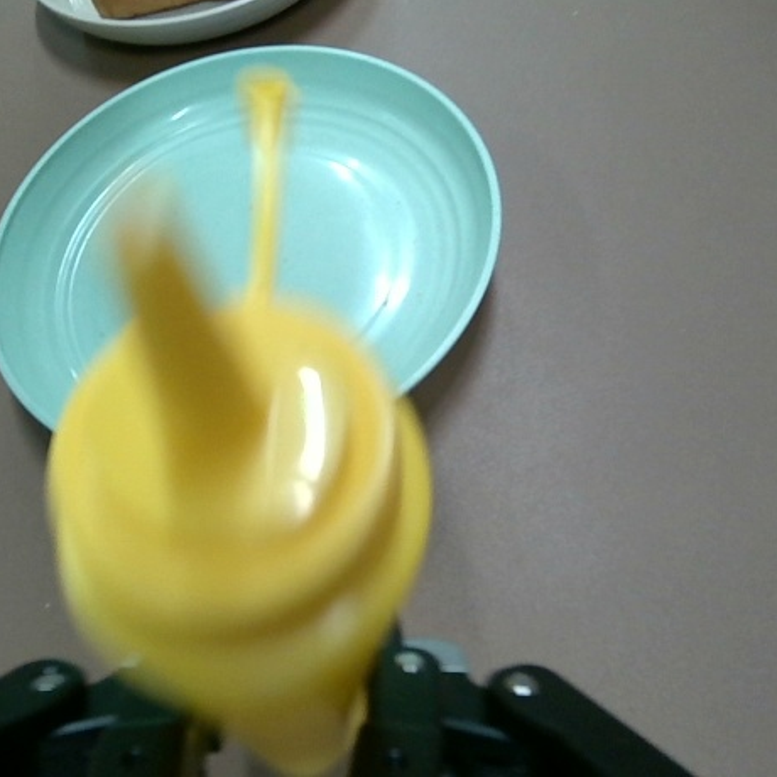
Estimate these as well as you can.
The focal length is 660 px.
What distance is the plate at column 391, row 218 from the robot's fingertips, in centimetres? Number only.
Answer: 16.1
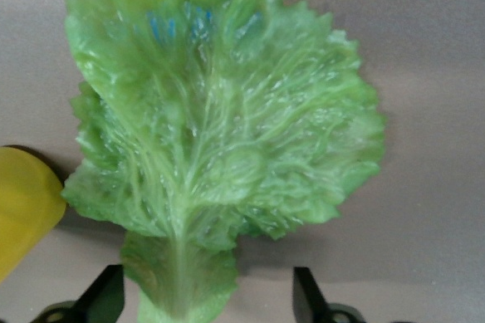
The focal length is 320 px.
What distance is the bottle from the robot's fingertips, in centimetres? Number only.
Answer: 9.4
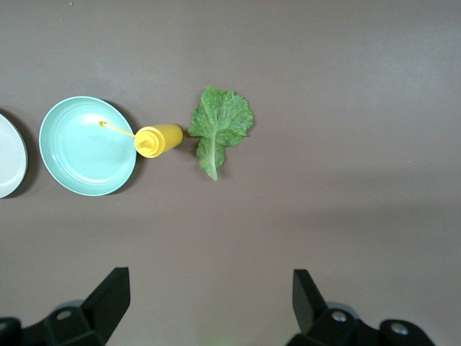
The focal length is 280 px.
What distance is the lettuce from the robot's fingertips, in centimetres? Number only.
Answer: 40.0
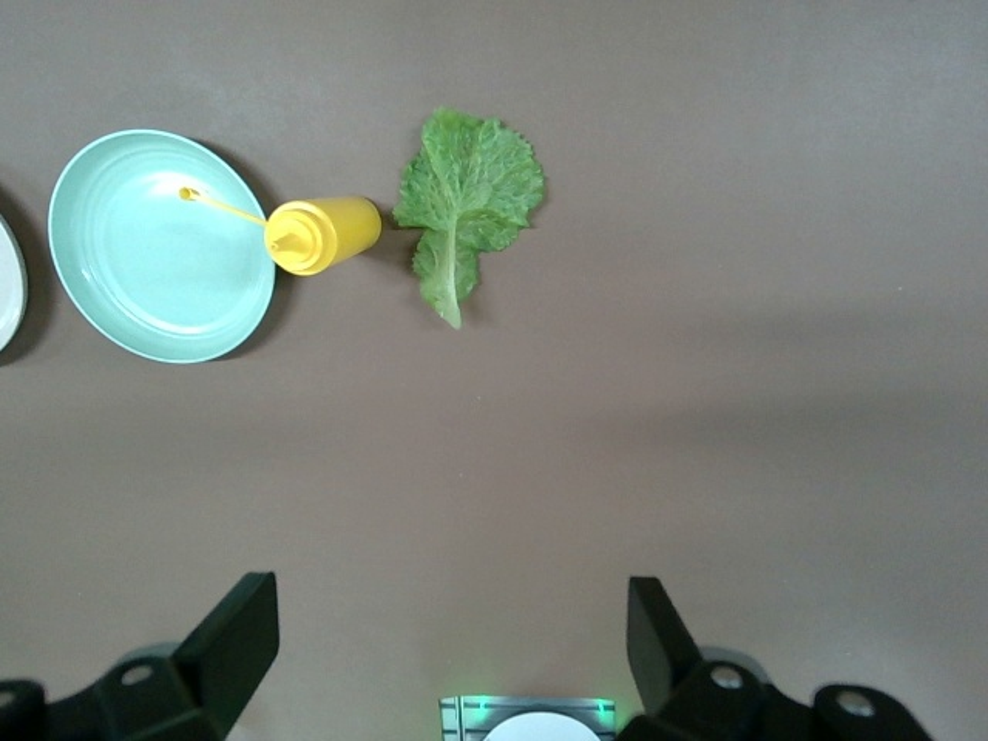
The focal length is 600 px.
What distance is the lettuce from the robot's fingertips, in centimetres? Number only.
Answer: 39.0
